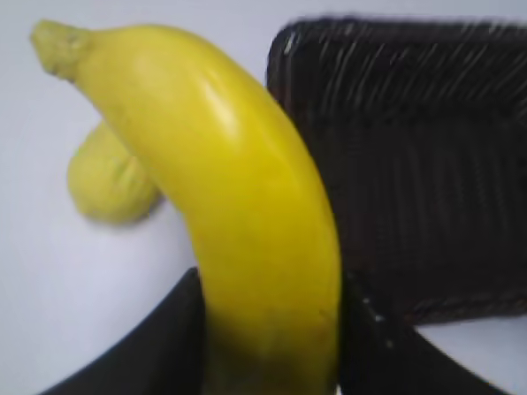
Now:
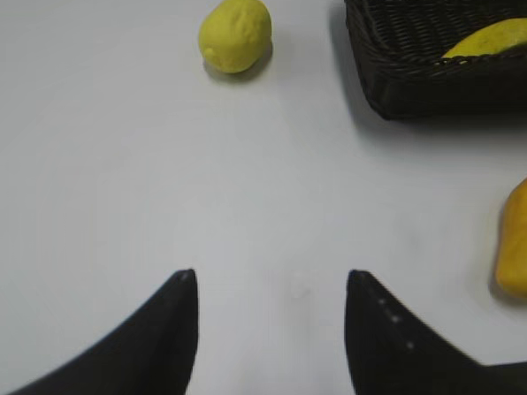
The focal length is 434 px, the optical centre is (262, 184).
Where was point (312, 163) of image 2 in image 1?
hidden
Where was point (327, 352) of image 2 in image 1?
out of view
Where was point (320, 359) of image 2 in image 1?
out of view
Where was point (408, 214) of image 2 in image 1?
out of view
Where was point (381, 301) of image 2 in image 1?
on the gripper
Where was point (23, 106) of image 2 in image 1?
out of view
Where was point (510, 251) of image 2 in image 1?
out of view
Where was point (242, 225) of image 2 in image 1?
out of view
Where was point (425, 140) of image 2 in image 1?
hidden
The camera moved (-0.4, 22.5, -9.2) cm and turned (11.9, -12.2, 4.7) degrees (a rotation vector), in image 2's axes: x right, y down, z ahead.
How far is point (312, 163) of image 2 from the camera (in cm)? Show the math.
Match in image 1: hidden, so can't triangulate
Depth by eye ≈ 38.6 cm
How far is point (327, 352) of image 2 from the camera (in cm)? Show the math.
Match in image 1: out of view, so can't triangulate
Depth by eye ≈ 31.2 cm
